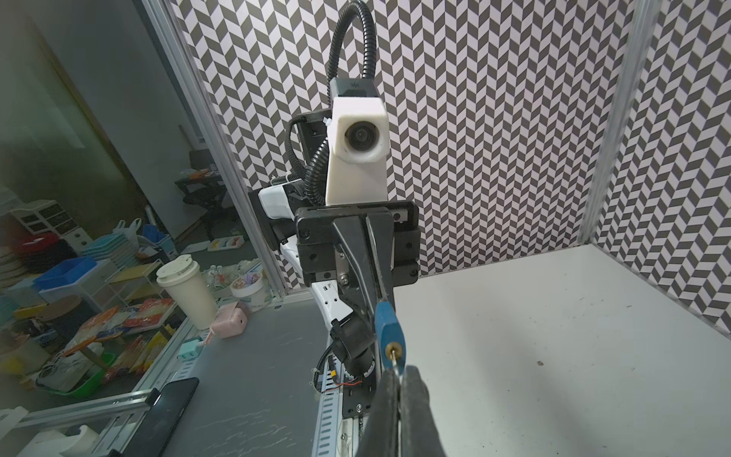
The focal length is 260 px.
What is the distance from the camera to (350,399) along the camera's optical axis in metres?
0.497

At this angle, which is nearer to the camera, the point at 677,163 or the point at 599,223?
the point at 677,163

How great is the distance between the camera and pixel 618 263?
73.4 centimetres

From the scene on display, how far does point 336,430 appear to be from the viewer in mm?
460

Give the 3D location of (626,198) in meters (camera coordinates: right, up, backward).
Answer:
(0.656, 0.119, -0.714)

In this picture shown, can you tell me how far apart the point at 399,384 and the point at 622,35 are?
914 mm

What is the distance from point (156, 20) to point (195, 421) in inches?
28.40

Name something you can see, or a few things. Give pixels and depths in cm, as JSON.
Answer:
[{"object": "key", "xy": [394, 359], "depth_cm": 10.3}]

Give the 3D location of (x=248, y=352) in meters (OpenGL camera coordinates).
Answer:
(-0.359, -0.256, -0.625)

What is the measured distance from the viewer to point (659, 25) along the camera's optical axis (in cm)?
58.1

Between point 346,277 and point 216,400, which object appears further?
point 216,400

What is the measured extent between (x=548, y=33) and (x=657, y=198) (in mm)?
465

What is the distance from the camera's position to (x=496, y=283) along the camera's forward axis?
2.379 ft

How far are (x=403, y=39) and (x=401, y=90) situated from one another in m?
0.091

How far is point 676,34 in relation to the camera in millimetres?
552

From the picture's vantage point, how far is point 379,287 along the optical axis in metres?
0.149

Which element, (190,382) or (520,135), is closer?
(190,382)

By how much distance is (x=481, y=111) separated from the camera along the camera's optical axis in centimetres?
64.9
